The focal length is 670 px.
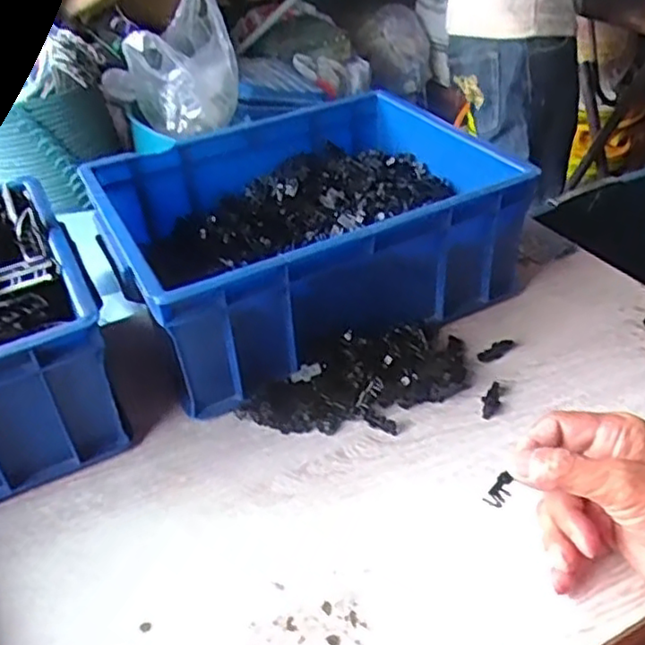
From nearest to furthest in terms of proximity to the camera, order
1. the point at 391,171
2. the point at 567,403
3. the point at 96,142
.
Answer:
1. the point at 567,403
2. the point at 391,171
3. the point at 96,142

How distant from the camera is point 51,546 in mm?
449

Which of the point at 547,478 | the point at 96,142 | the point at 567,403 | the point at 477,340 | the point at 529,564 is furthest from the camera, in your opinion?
the point at 96,142

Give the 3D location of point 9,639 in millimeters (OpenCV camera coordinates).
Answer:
(-187, 189, 402)

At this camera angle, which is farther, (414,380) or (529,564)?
(414,380)

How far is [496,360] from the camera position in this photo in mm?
566

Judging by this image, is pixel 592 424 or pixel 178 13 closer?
pixel 592 424

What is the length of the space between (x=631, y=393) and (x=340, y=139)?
41.2 centimetres

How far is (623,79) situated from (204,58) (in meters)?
1.39

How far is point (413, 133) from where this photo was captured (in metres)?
0.69

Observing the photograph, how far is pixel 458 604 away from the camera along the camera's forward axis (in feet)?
1.31

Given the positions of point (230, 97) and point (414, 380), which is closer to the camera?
point (414, 380)

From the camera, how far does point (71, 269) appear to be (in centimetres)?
49.1

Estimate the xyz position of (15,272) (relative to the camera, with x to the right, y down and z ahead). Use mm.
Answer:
(-230, -37, 505)

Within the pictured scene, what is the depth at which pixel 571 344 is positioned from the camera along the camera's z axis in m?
0.58

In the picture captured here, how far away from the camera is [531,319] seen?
60.5cm

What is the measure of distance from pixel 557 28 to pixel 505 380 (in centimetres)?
106.2

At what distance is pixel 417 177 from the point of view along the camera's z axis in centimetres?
69.2

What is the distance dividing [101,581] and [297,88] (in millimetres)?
2079

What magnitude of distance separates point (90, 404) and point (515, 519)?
30.3 centimetres

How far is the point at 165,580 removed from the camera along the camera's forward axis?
16.72 inches

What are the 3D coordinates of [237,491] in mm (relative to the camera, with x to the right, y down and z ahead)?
(-60, 120, 479)

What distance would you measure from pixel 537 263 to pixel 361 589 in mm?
408
